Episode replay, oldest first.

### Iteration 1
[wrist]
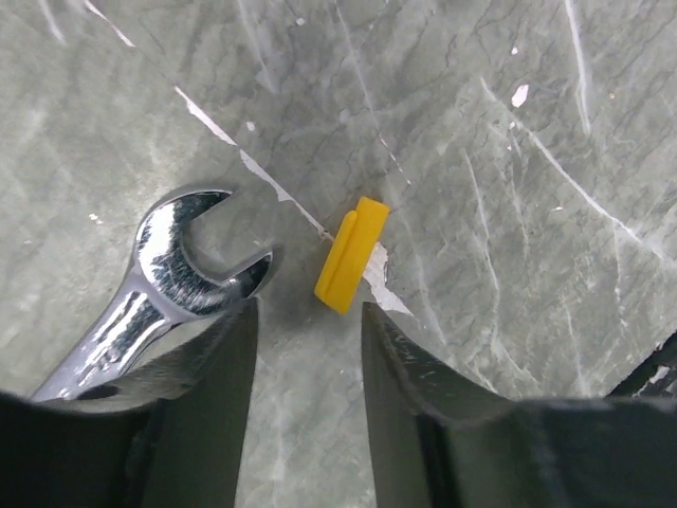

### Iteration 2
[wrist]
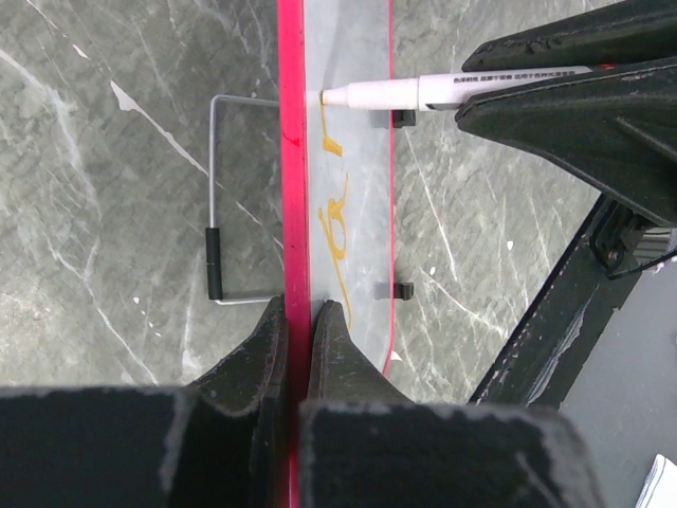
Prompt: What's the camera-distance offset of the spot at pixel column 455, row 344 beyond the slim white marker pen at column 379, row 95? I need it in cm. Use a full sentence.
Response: How much farther the spot at pixel column 455, row 344 is than the slim white marker pen at column 379, row 95 from the camera: 32.9 centimetres.

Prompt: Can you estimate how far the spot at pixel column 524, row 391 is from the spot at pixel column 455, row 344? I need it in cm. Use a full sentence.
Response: From the spot at pixel column 455, row 344 to the spot at pixel column 524, row 391 it is 12.0 centimetres.

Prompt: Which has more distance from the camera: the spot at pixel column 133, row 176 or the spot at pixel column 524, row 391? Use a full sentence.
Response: Depth comparison of the spot at pixel column 524, row 391 and the spot at pixel column 133, row 176: the farther is the spot at pixel column 524, row 391.

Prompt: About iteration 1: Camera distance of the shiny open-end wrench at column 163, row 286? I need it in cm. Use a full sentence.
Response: The shiny open-end wrench at column 163, row 286 has a depth from the camera of 15.3 centimetres.

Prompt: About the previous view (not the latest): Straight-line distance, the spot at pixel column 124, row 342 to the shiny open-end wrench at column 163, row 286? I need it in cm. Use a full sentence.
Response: The distance separating the spot at pixel column 124, row 342 and the shiny open-end wrench at column 163, row 286 is roughly 2.5 centimetres.

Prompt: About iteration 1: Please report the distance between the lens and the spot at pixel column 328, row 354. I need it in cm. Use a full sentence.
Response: The picture puts the spot at pixel column 328, row 354 at a depth of 17.6 centimetres.

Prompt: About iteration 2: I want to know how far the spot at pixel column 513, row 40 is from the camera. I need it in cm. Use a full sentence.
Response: The spot at pixel column 513, row 40 sits 12.3 centimetres from the camera.

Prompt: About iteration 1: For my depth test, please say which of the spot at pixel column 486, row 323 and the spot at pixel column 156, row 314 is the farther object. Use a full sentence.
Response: Measured from the camera, the farther of the spot at pixel column 486, row 323 and the spot at pixel column 156, row 314 is the spot at pixel column 486, row 323.

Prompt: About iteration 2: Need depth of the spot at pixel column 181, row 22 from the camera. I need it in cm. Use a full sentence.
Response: From the look of it, the spot at pixel column 181, row 22 is 31.8 centimetres from the camera.

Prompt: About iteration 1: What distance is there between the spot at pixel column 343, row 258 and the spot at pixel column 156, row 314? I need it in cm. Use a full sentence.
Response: The spot at pixel column 343, row 258 and the spot at pixel column 156, row 314 sit about 6.7 centimetres from each other.

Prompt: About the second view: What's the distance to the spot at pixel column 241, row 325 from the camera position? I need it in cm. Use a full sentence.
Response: From the lens, the spot at pixel column 241, row 325 is about 35.5 centimetres away.

